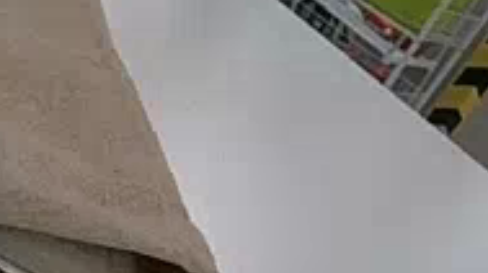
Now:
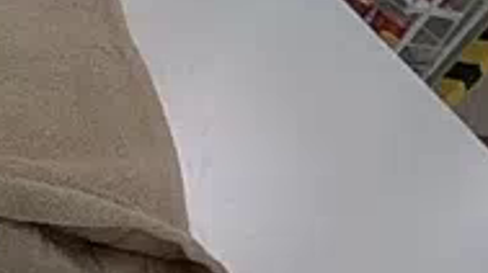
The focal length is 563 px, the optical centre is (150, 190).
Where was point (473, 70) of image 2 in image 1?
[453, 114]
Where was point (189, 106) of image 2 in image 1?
[191, 138]
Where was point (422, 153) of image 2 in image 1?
[422, 177]
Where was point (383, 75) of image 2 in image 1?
[375, 108]
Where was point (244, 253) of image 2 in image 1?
out of view
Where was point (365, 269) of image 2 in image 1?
out of view
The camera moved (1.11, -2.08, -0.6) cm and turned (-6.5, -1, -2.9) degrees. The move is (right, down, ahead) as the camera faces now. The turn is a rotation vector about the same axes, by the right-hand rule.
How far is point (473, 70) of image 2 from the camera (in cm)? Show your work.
In image 1: (453, 114)
Lens distortion: small
Without the rotation = (453, 114) rotated by (6.5, 1, 2.9) degrees = (477, 63)
Parallax in y = 63 - 70 = -7 px, too small to triangulate
Depth: about 221.5 cm
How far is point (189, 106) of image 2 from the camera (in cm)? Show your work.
In image 1: (191, 138)
Lens distortion: small
Without the rotation = (191, 138) rotated by (6.5, 1, 2.9) degrees = (206, 75)
Parallax in y = 75 - 106 = -31 px
Pixels from centre = 75 - 190 = -115 px
Depth = (focal length * move down - pixels from centre * move ahead) / parallax = (563 * (-2.08) - (-115) * (-0.6)) / (-31) = (-1171.04 - 69) / (-31) = -1240.04 / (-31) = 40.0 cm
